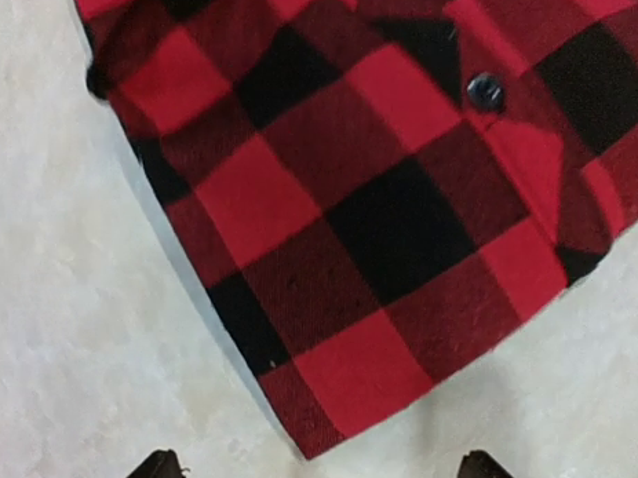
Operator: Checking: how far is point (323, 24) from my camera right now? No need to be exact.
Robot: about 17 centimeters
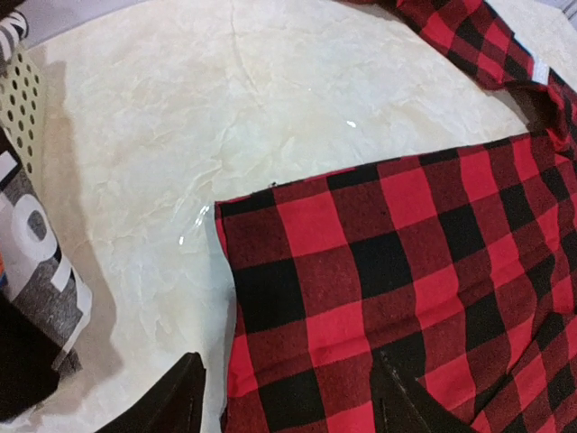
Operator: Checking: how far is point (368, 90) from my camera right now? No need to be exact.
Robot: about 24 centimeters
